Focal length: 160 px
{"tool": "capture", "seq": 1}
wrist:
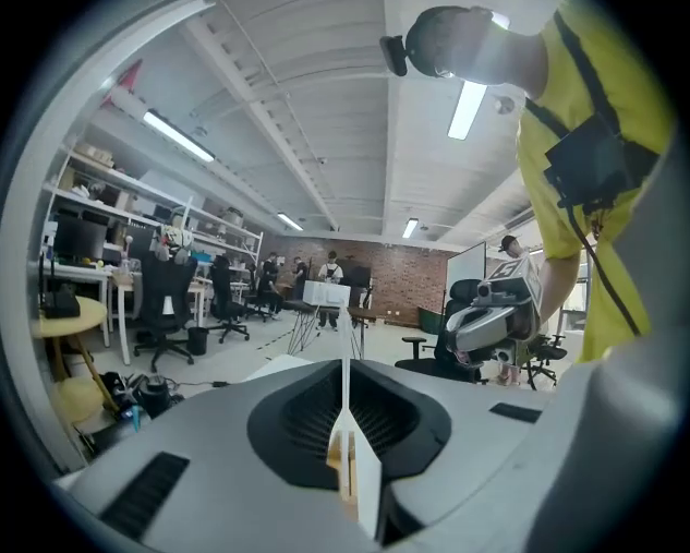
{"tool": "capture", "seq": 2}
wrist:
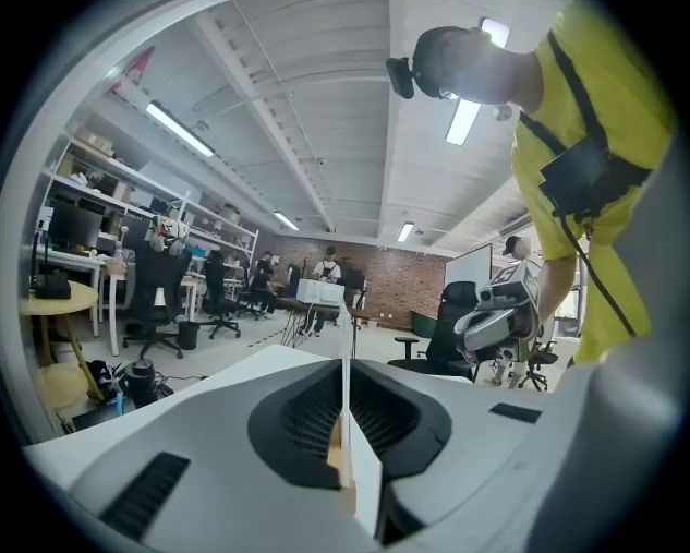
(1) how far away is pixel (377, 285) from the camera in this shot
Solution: 4.80 m.
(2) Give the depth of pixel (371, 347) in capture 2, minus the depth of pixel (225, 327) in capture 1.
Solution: 0.82 m.
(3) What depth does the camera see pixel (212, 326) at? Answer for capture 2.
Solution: 2.11 m.
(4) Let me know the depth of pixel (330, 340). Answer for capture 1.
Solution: 2.92 m.
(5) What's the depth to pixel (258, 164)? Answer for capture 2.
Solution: 2.59 m.
